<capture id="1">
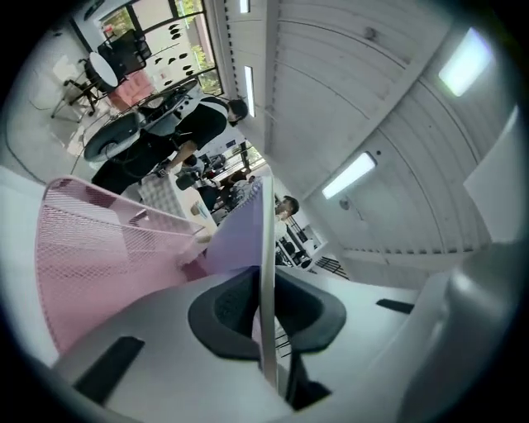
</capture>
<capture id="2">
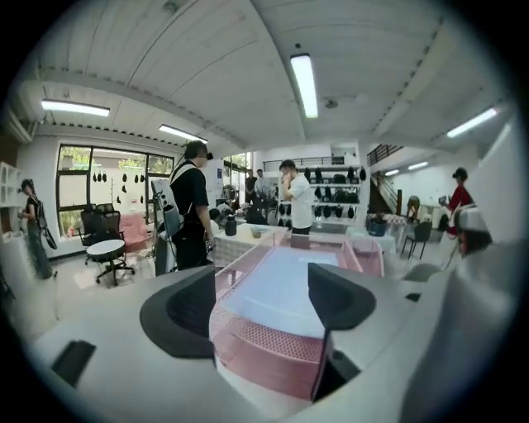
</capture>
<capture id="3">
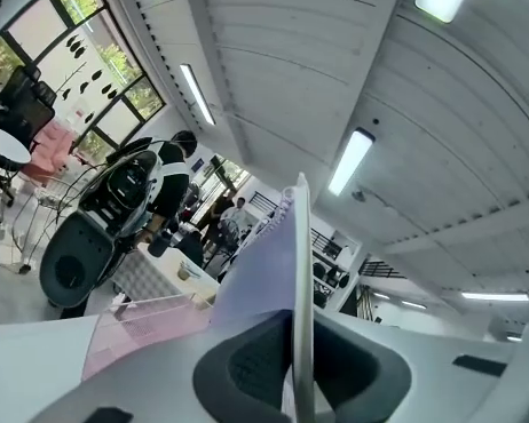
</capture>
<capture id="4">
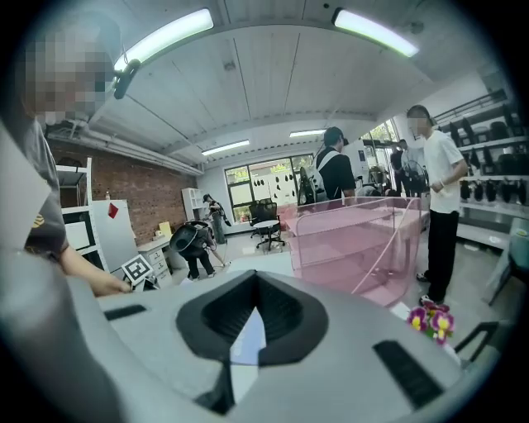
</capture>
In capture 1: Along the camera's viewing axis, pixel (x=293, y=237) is 2.98 meters out.
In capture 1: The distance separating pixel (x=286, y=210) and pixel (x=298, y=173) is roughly 2.12 meters.
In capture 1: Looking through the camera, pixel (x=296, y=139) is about 2.41 meters away.
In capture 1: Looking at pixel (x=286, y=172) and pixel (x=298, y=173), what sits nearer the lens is pixel (x=298, y=173).
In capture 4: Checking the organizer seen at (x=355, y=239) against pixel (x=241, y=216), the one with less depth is the organizer seen at (x=355, y=239).
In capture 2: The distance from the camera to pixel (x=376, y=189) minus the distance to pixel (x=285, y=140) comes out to 1.92 meters.
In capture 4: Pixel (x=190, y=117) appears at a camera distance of 1.81 meters.
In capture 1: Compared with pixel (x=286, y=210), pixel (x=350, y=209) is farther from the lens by 0.78 meters.
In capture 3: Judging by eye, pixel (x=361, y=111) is 1.42 meters from the camera.
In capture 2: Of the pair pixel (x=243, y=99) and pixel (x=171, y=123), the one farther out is pixel (x=171, y=123).
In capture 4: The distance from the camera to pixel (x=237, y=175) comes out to 4.35 meters.
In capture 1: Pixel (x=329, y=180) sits 2.20 meters from the camera.
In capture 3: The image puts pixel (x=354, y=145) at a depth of 1.40 meters.
